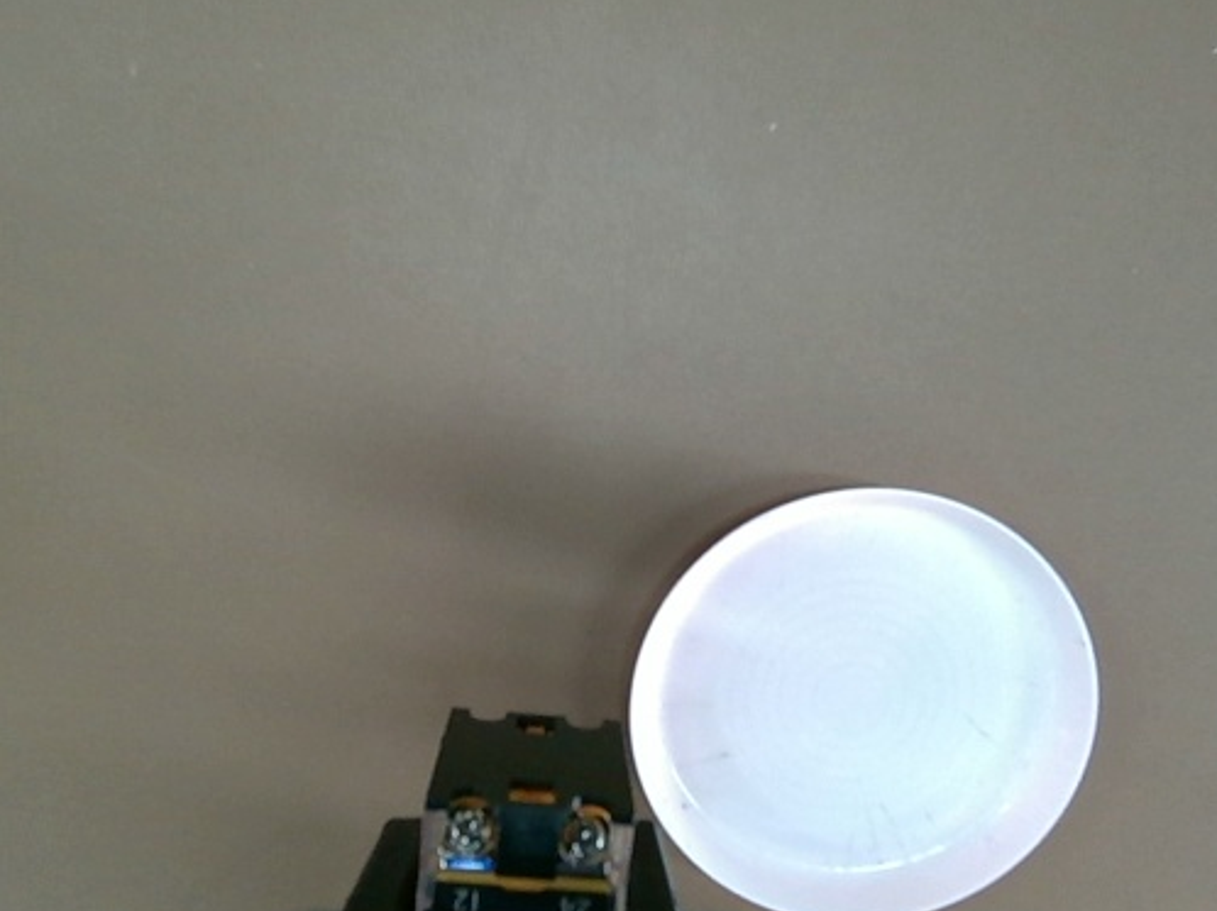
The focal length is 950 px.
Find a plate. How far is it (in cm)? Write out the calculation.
Location: (866, 707)
Edge pixels: (631, 707), (1098, 707)
Size in pixels = 1098 − 631 = 467 px
Real size ≈ 18.4 cm
Depth = focal length × real size ÷ size in pixels = 950 × 18.4 ÷ 467 = 37.4 cm
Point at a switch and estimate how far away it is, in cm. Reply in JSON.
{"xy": [521, 887], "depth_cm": 12.4}
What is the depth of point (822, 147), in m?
0.352
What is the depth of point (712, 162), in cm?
35.4
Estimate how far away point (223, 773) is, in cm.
41.3
